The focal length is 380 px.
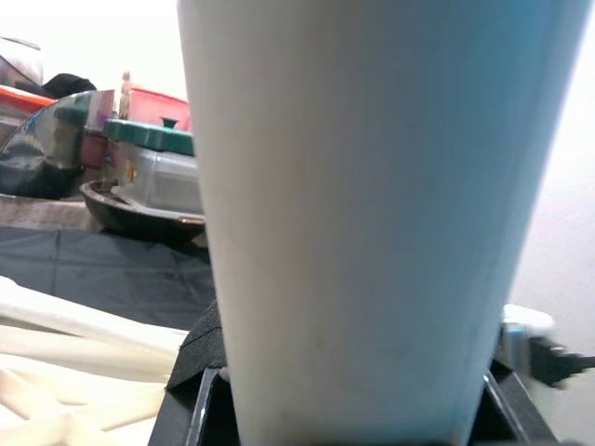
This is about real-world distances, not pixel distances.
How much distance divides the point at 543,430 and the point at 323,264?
0.154 feet

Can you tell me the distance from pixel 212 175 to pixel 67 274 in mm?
730

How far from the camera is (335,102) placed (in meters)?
0.040

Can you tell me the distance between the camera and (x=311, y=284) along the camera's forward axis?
0.161ft

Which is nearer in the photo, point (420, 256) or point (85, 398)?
point (420, 256)

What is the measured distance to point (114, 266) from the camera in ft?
2.434

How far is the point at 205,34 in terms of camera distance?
0.043m

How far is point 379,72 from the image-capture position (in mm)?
38

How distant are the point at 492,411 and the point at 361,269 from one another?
39mm

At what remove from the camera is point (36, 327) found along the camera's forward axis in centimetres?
44.7

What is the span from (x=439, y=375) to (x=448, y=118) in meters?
0.036

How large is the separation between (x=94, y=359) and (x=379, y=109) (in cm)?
50.3

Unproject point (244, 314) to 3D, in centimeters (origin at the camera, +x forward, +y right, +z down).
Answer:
(5.6, -0.8, 1.3)

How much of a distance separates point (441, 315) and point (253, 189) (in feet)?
0.096

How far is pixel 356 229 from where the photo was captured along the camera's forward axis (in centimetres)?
4.5

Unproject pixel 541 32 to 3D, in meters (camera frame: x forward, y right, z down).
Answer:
(0.037, 0.023, -0.019)

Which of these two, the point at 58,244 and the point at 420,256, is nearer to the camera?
the point at 420,256

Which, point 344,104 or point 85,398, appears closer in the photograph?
point 344,104

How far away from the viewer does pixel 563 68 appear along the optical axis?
0.040m

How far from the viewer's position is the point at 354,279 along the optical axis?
4.8cm

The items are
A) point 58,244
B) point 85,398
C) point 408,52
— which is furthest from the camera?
point 58,244

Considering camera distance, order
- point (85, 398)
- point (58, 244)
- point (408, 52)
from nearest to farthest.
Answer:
1. point (408, 52)
2. point (85, 398)
3. point (58, 244)

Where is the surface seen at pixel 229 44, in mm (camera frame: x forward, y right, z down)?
(42, -8, -20)
